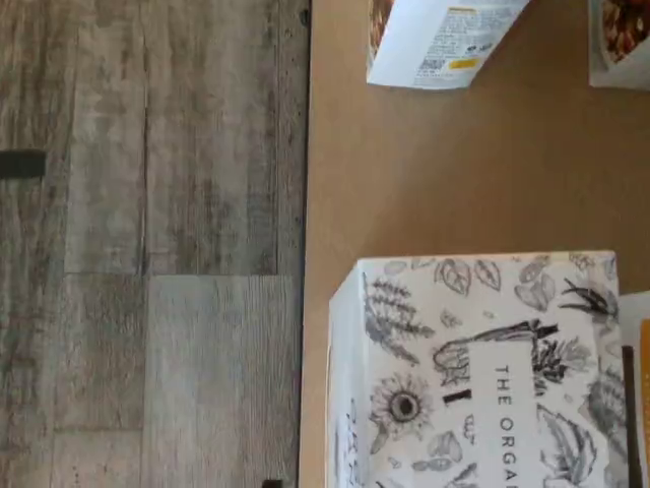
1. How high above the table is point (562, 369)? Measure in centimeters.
Roughly 18.5 cm
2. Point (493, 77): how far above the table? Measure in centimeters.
Roughly 0.0 cm
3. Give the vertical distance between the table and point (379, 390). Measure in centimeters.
Roughly 18.2 cm
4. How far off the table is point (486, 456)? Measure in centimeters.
Roughly 18.6 cm
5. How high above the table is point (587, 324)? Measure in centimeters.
Roughly 18.4 cm
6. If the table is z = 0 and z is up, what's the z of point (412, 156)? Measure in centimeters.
Roughly 0.0 cm
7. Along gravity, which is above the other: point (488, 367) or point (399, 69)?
Point (488, 367)
